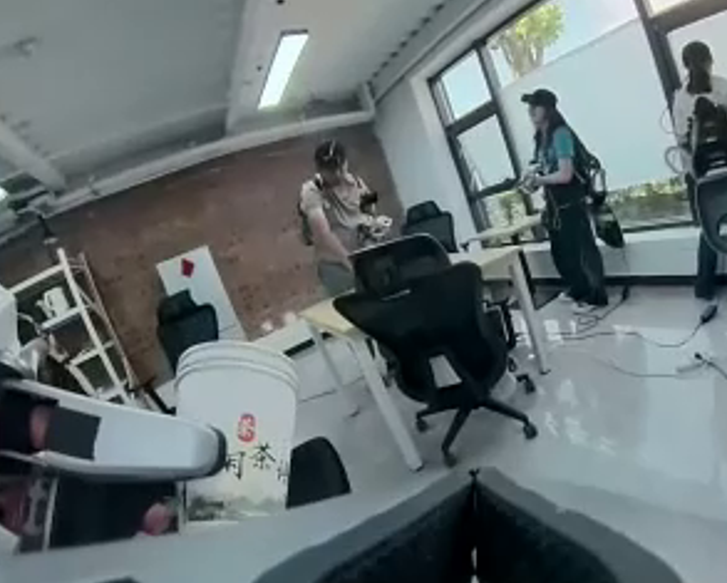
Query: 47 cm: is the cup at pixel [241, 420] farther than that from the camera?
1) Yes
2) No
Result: 2
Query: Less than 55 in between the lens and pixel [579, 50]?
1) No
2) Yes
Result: 1
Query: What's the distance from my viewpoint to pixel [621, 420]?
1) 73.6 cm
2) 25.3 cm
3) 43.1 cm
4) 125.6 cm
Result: 4
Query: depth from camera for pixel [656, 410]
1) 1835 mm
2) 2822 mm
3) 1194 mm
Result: 3
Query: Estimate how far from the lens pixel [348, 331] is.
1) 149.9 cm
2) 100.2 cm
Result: 1
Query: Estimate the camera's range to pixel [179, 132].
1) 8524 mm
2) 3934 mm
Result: 2
